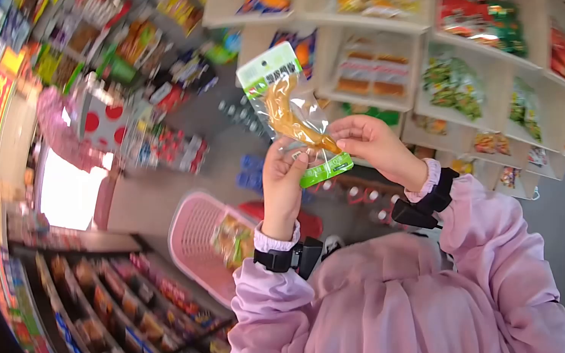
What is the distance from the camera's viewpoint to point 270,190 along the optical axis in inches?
12.83

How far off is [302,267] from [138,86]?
1130mm

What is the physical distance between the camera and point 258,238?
12.94 inches

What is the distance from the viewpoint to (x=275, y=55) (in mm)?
290

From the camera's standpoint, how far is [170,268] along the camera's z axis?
1.523 meters

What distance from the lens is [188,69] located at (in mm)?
947

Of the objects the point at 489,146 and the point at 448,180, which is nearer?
the point at 448,180

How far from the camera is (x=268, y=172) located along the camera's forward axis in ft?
1.079

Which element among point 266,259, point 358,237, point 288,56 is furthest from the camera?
point 358,237

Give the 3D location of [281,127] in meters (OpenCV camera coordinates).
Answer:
(-0.002, -0.068, 0.324)

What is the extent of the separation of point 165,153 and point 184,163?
0.607 ft

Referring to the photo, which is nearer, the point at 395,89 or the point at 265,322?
the point at 265,322

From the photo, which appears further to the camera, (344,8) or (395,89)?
(395,89)

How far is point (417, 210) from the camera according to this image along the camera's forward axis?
0.287m

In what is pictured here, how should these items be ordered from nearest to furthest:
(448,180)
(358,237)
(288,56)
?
(448,180), (288,56), (358,237)

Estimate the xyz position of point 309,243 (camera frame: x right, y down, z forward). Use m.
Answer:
(0.040, 0.105, 0.354)

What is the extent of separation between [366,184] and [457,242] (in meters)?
0.864

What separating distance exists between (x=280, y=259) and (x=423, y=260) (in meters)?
0.272

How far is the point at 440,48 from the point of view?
428 mm

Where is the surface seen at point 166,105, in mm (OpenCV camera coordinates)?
(-630, -351, 1095)

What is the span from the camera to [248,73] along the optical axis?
1.017ft

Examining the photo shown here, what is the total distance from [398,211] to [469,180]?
0.364 ft

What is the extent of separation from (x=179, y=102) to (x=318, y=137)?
106.4 cm
